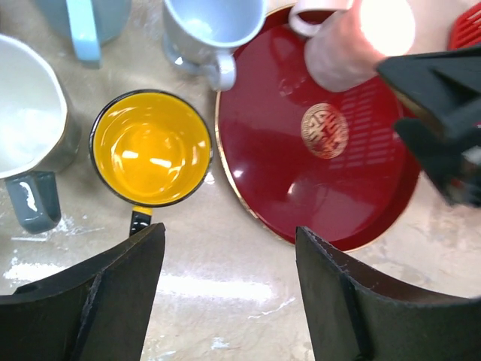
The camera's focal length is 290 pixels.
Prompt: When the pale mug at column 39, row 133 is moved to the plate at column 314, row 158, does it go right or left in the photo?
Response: right

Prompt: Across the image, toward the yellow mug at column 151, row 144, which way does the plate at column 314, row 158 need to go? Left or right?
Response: left

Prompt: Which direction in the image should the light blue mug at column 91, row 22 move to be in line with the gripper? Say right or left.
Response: right

